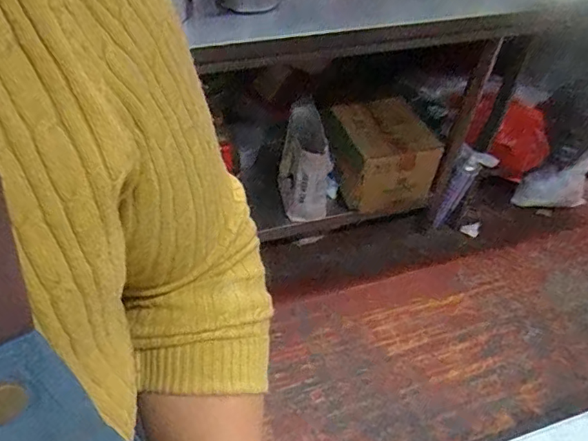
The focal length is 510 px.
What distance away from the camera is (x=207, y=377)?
0.311 m

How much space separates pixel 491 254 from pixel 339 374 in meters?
0.684

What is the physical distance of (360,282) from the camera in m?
1.592

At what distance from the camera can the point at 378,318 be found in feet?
4.853

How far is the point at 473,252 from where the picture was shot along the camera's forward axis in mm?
1684

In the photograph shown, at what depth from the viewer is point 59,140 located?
0.516ft

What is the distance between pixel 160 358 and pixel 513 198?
1837 mm

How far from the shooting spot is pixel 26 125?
0.151 metres

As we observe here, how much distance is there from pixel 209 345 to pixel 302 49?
957mm

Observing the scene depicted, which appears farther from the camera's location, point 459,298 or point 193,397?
point 459,298

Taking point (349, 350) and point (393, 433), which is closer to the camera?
point (393, 433)

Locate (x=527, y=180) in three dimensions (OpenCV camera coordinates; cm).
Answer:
(81.7, -13.8, 180.4)

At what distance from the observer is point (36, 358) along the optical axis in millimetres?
161

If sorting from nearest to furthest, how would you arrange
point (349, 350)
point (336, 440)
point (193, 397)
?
point (193, 397) → point (336, 440) → point (349, 350)

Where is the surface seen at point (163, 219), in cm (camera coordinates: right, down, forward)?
(-6.1, 0.0, 23.8)

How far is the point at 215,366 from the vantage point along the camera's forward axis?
31.3 centimetres

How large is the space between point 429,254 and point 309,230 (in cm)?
43.3

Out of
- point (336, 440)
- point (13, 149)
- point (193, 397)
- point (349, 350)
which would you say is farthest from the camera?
point (349, 350)

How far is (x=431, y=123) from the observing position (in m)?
1.463

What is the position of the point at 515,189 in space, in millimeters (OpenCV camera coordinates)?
(792, -110, 1847)

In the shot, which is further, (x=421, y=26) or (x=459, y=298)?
(x=459, y=298)

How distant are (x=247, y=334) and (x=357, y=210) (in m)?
1.161

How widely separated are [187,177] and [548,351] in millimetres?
1515
